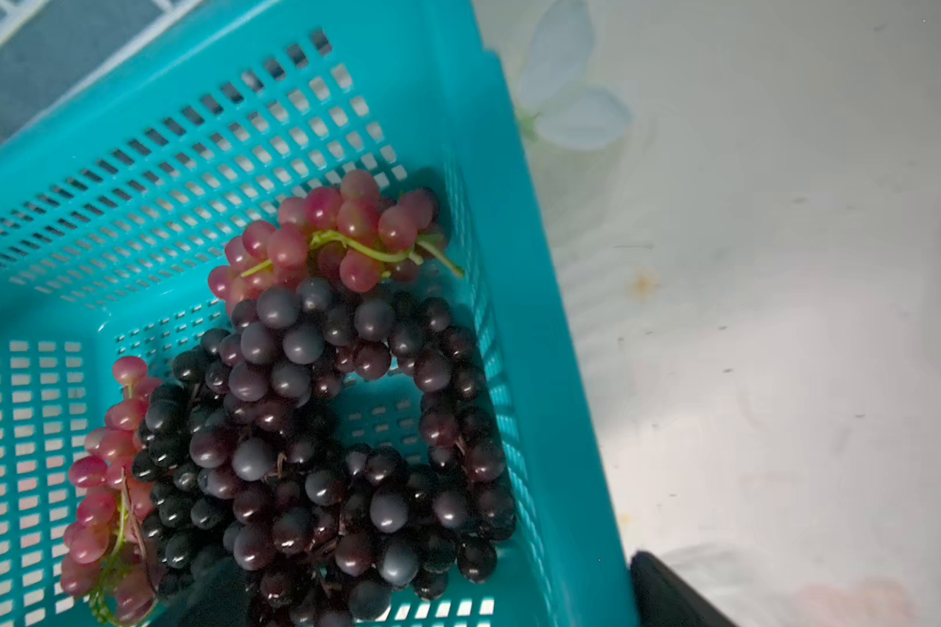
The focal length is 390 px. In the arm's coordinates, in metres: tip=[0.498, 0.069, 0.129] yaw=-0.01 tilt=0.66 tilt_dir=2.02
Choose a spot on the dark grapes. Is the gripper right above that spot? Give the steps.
Dark grapes: at (321, 445)
Spot straight below the gripper: (482, 492)
Offset right in the picture ≈ -0.082 m
Offset up in the picture ≈ 0.014 m
Picture right, in the arm's axes = (cos(yaw), sin(yaw)) = (cos(-0.01), sin(-0.01)) = (1.000, -0.010)
Picture up, in the arm's axes = (-sin(yaw), cos(yaw)) = (0.010, 1.000)
Move = offset right · picture right + offset up · picture up = -0.082 · (1.000, -0.010) + 0.014 · (0.010, 1.000) = (-0.082, 0.015) m
Target = tip + move = (0.498, 0.069) + (-0.082, 0.015) = (0.416, 0.084) m
Distance to move = √((-0.082)² + 0.015²) = 0.083 m
Lined up (within 0.02 m)? 0.083 ≥ 0.02, so no
